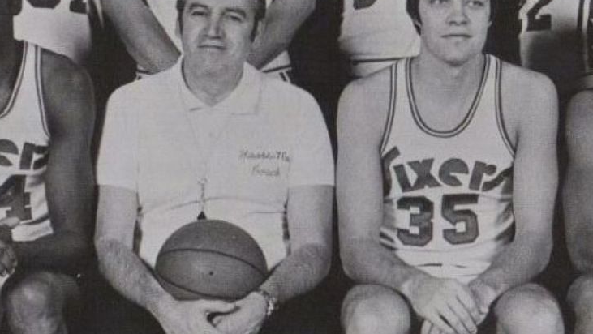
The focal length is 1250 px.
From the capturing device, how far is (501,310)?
2.15 meters

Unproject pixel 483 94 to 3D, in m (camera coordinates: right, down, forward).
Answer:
(0.35, -0.14, 2.32)

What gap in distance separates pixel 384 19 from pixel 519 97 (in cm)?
35

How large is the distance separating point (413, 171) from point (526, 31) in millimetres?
434

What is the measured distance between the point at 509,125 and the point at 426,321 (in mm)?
422

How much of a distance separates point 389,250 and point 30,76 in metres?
0.75

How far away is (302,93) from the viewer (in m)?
2.37

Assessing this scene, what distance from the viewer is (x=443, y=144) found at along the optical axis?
2308 mm

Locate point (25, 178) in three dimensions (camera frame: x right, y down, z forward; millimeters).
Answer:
(-509, 22, 2347)

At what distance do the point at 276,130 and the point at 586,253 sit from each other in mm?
611

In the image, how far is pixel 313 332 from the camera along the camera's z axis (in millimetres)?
2131

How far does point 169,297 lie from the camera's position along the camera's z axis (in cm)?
214

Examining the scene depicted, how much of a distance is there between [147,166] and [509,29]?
2.59ft

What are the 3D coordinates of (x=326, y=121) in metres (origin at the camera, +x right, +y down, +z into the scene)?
(0.06, -0.09, 2.42)

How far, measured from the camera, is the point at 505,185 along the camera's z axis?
2.31 meters

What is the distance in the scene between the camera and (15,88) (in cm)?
236

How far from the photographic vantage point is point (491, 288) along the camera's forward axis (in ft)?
7.19

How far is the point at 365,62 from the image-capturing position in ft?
8.24
